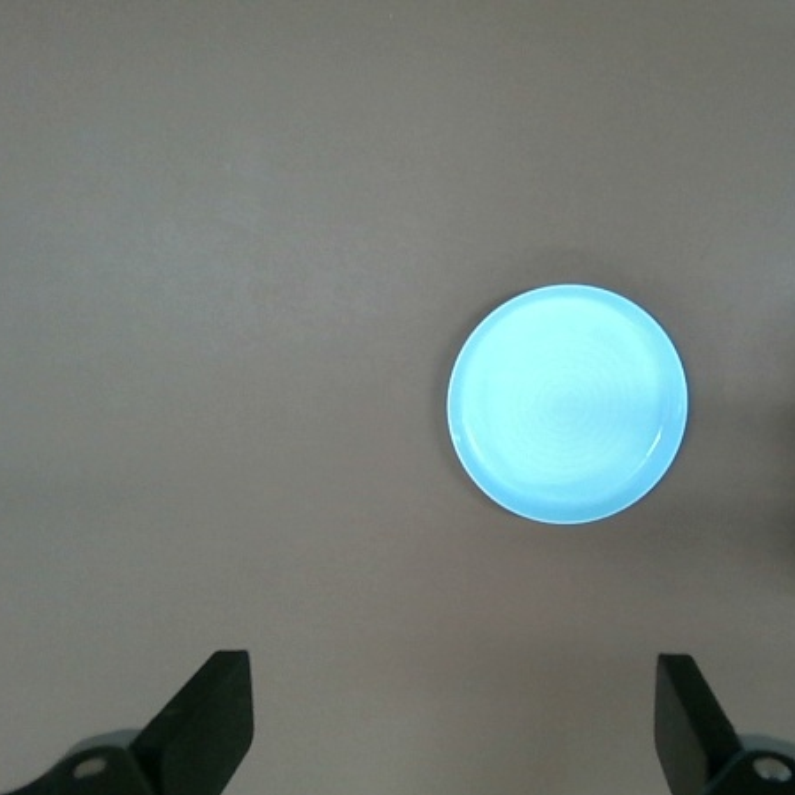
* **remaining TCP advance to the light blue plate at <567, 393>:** 38.5 cm
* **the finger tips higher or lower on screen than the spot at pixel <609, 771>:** Higher
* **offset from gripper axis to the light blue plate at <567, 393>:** Right: 6.6 cm and up: 5.9 cm
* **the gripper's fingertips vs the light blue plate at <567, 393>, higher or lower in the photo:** Lower
